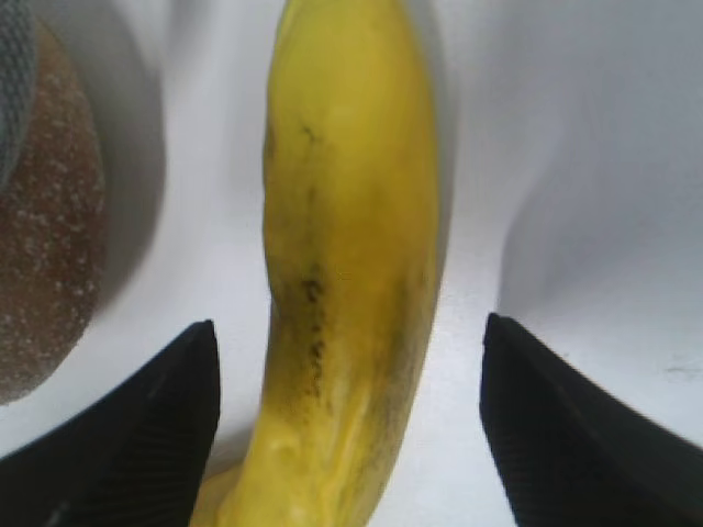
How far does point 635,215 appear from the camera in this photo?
0.114 meters

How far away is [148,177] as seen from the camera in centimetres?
14.7

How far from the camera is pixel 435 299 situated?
5.12 inches

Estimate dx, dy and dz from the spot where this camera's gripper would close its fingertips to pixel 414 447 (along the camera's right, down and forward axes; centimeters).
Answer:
(1.8, 3.1, 2.8)

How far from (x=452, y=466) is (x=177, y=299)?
0.090 metres

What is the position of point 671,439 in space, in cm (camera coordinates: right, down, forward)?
(4.3, 2.7, 7.4)

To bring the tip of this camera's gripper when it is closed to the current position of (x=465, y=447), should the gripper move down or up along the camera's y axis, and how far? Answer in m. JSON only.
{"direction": "down", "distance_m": 0.029}

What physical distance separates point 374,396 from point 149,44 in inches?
3.95

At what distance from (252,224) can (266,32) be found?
0.047m

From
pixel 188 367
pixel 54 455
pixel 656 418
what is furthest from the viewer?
pixel 656 418

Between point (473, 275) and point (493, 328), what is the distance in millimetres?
20

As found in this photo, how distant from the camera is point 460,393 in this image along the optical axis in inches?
5.49

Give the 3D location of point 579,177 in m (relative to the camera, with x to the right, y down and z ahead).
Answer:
(0.047, -0.014, 0.114)

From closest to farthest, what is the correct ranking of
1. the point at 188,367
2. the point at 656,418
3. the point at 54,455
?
the point at 54,455 → the point at 188,367 → the point at 656,418

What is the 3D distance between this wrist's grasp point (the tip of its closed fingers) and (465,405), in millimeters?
39

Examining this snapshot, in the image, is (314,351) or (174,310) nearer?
(314,351)

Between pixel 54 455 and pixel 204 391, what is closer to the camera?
pixel 54 455

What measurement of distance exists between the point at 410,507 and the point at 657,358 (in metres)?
0.080

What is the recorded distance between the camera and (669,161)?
0.109 meters

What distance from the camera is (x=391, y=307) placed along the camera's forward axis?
0.350 feet

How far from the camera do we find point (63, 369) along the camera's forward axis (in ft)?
0.599

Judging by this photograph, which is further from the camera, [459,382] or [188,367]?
[459,382]

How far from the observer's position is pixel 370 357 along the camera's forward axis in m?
0.107

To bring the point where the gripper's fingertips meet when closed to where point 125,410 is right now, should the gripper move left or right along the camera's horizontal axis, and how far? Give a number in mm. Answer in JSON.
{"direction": "left", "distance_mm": 33}

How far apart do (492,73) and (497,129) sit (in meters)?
0.012

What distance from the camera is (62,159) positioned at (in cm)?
12.4

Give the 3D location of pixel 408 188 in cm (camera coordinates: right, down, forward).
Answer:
(1.1, -1.1, 10.6)
